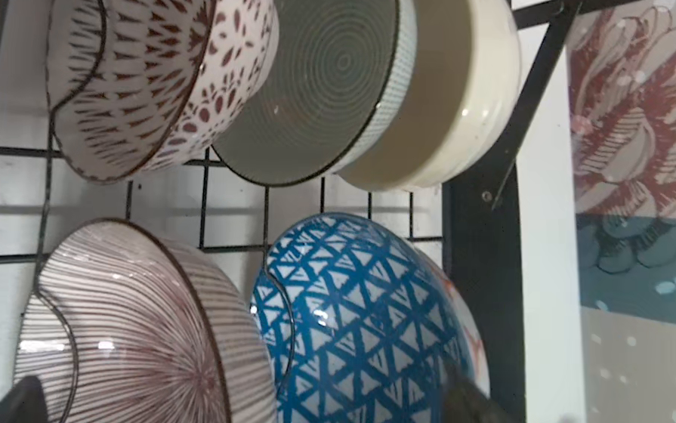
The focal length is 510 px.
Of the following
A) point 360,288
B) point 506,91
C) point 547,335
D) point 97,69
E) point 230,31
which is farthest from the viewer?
point 547,335

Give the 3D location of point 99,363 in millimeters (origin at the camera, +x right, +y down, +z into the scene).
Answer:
(-96, 56, 204)

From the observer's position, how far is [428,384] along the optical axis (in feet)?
0.804

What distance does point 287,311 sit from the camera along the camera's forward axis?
10.53 inches

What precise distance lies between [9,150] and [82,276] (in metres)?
0.058

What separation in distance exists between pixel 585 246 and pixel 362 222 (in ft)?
1.361

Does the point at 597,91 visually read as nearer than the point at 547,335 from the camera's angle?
No

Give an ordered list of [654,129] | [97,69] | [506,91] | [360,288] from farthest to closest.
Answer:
[654,129], [360,288], [506,91], [97,69]

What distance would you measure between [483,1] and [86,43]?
0.161 meters

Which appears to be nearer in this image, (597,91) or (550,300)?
(550,300)

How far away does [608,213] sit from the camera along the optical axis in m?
0.567

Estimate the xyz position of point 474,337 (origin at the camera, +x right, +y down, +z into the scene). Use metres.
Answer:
(0.050, 0.042, 0.220)

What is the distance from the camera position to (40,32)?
0.636 feet

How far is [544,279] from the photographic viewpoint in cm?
47.3

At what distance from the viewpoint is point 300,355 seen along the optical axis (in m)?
0.271

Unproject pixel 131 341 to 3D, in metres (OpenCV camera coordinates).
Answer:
(-0.082, 0.048, 0.203)

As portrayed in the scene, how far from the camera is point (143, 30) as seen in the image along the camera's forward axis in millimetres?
190

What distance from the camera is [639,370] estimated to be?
1.835 feet

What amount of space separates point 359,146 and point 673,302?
45.6 centimetres

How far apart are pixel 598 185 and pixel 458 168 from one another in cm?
40.3

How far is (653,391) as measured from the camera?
55.3cm

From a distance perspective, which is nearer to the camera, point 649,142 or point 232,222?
point 232,222

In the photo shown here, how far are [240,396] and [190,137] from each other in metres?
0.067
